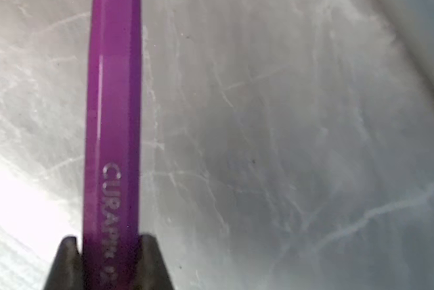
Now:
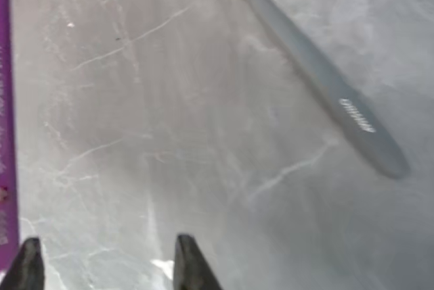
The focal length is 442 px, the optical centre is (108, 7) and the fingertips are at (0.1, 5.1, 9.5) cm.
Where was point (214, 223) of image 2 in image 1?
[254, 280]
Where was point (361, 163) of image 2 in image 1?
out of view
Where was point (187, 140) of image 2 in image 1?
[221, 156]
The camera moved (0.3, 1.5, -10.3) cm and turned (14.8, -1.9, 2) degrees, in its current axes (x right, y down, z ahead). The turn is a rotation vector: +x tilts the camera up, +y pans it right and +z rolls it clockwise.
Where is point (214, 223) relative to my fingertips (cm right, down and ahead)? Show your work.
Same point in image 1: (254, 280)
Lens distortion: small
Without the rotation = (254, 280) rotated by (-14.8, 1.9, -2) degrees = (322, 471)
Shift in y = 471 − 223 = 248 px
Pixels from centre = 471 − 7 = 464 px
Depth = (focal length × move down − pixels from centre × move ahead) ÷ shift = (442 × 1.5 − 464 × (-10.3)) ÷ 248 = (663 − (-4779.2)) ÷ 248 = 5442.2 ÷ 248 = 21.9 cm
Right of the camera ≈ 5.3 cm
Down from the camera ≈ 9.9 cm
Offset = (right, down, depth) − fingertips = (5.3, 9.9, 21.9) − (0.1, 5.1, 9.5) = (5.2, 4.8, 12.4) cm
Between the fingers? no
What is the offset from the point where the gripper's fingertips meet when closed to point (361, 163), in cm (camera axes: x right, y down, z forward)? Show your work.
Same point in image 1: out of view, so can't triangulate
Estimated depth ≈ 21.6 cm
Right of the camera ≈ 12.4 cm
Down from the camera ≈ 7.1 cm
Offset = (right, down, depth) − fingertips = (12.4, 7.1, 21.6) − (0.1, 5.1, 9.5) = (12.3, 2.0, 12.1) cm
Between the fingers? no
